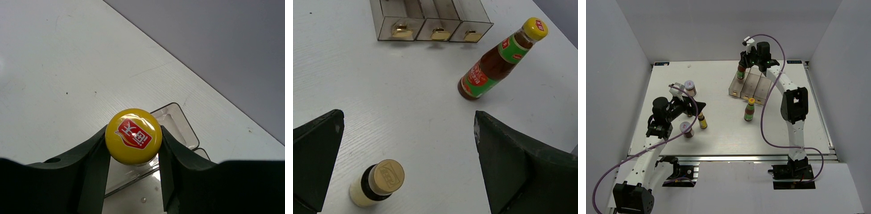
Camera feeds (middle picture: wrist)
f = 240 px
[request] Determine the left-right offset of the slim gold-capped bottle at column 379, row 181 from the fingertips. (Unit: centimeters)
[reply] left by 2.6 cm
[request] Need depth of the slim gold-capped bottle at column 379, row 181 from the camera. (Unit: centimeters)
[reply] roughly 19.9 cm
